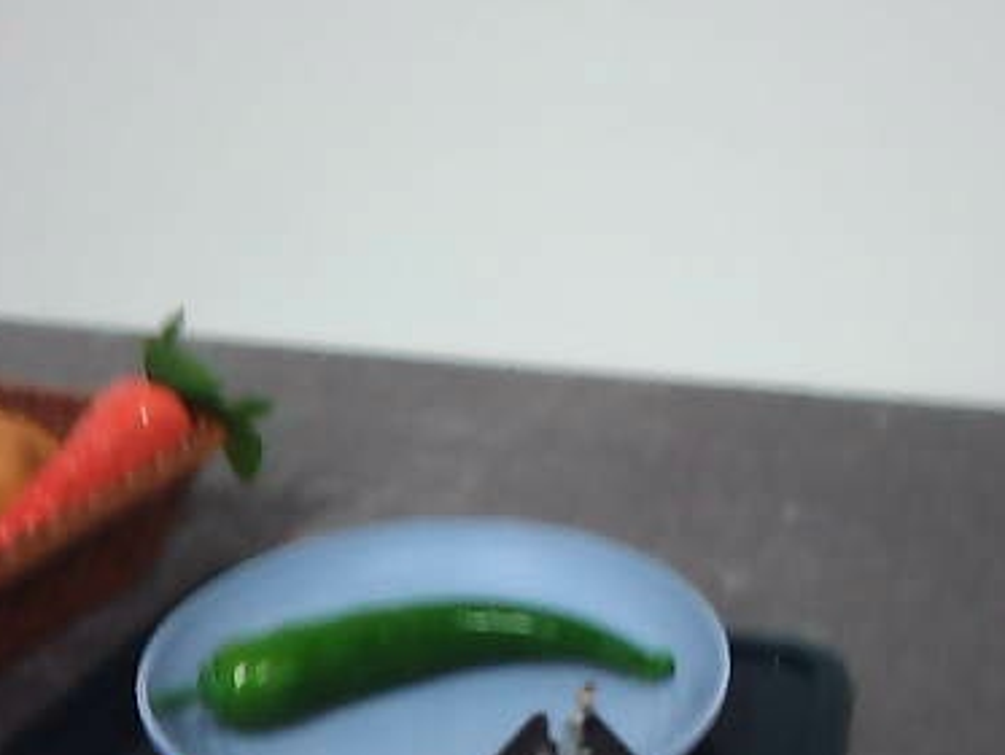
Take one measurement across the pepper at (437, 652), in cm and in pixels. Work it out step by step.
Real span ≈ 14.3 cm
Edges: (198, 681), (610, 632)
Span in the image = √((610 − 198)² + (681 − 632)²) = 415 px
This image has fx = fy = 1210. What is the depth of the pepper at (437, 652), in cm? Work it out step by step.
Distance = focal length × real span / span in the image = 1210 × 14.3 / 415 = 41.7 cm
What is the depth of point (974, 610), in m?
0.510
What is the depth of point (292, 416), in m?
0.724
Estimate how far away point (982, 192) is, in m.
0.694
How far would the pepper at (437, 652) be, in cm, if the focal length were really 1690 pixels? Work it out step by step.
Distance = focal length × real span / span in the image = 1690 × 14.3 / 415 = 58.2 cm
